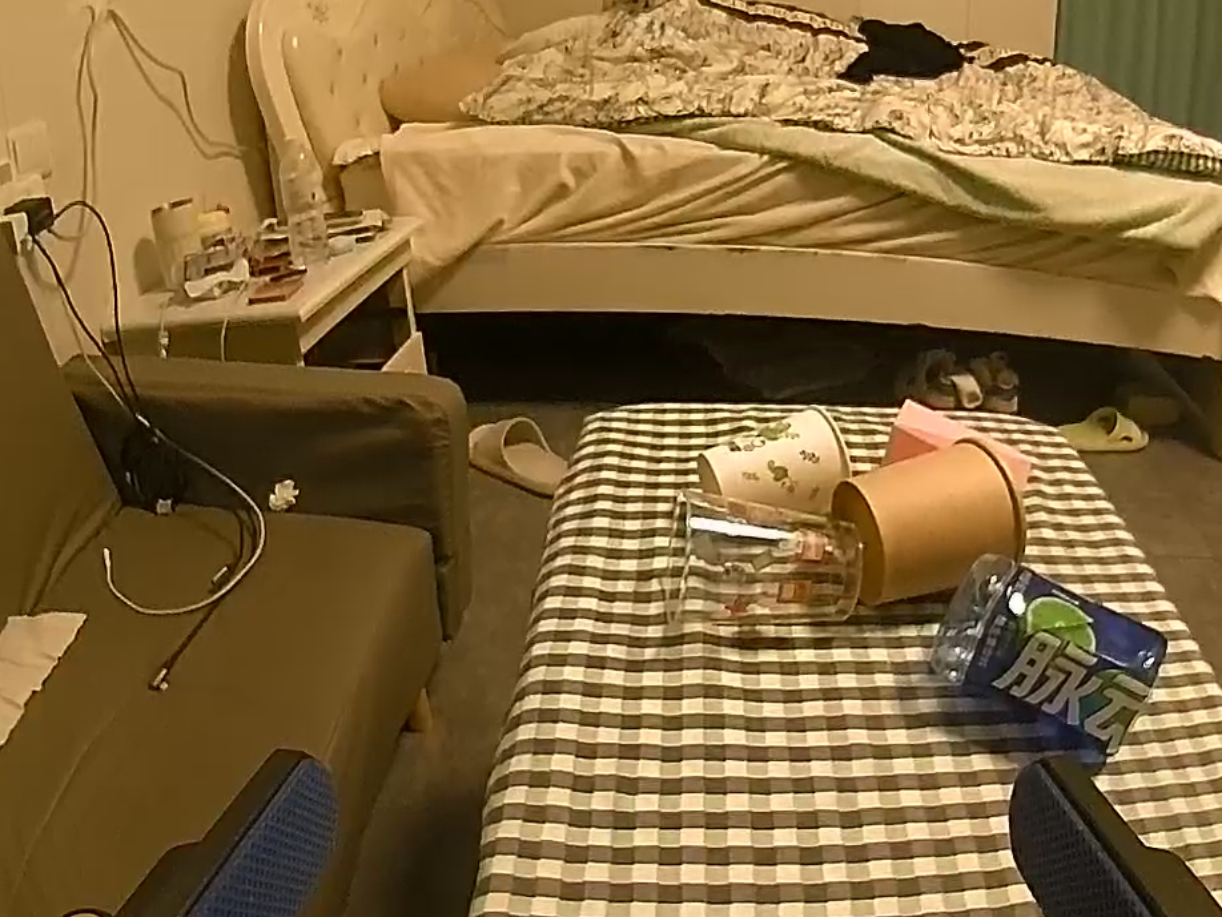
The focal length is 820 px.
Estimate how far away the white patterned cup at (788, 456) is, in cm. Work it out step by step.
Actual size ≈ 7.9 cm
Edge pixels: (724, 444), (850, 468)
Size in pixels = √((850 - 724)² + (468 - 444)²) = 128 px
Distance from the camera = focal length · actual size / size in pixels = 820 · 7.9 / 128 = 50.6 cm
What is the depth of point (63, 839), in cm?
51.6
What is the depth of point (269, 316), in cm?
101.6
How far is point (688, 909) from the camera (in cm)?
31.2
